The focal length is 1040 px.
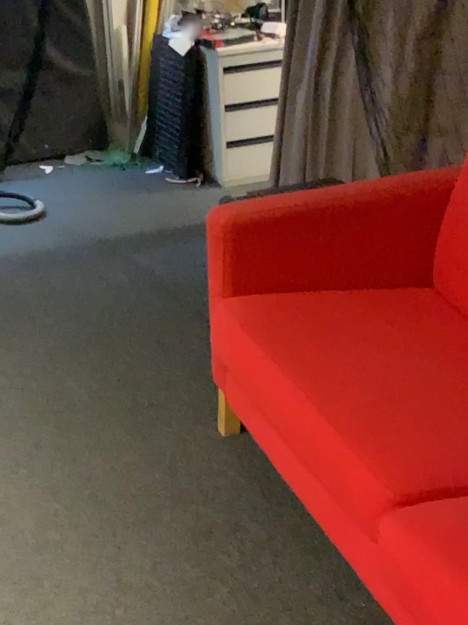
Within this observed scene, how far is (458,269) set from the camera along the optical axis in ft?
8.54

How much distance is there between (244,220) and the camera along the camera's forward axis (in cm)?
254

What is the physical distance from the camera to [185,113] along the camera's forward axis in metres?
4.97

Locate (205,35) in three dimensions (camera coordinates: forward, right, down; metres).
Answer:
(4.81, -0.13, -1.24)

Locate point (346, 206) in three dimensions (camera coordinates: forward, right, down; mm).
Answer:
(2617, 278, -261)

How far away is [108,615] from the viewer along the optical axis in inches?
84.6

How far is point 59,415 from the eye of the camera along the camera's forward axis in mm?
2947

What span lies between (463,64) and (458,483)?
1787 millimetres

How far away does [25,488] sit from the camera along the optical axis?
260 centimetres

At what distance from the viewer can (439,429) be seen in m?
2.02

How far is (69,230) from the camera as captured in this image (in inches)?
173

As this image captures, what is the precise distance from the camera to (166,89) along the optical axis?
5078 mm

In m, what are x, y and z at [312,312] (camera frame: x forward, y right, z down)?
(2.48, 0.19, 0.00)

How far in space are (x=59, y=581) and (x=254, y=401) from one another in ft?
1.95
